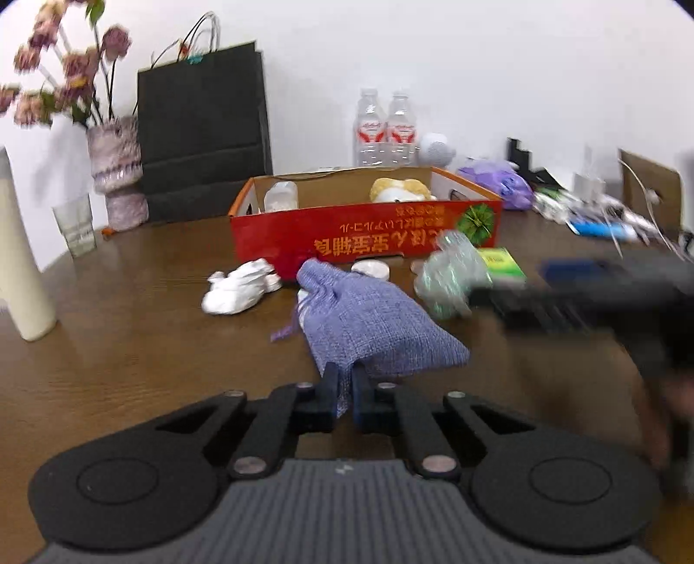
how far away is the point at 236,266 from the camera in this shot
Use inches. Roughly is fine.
15
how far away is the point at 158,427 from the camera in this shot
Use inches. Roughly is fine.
3
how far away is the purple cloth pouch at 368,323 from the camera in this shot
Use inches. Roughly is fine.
6
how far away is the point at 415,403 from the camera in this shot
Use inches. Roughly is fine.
3
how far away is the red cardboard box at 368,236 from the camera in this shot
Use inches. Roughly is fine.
14
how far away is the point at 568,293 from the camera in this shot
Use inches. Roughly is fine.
5
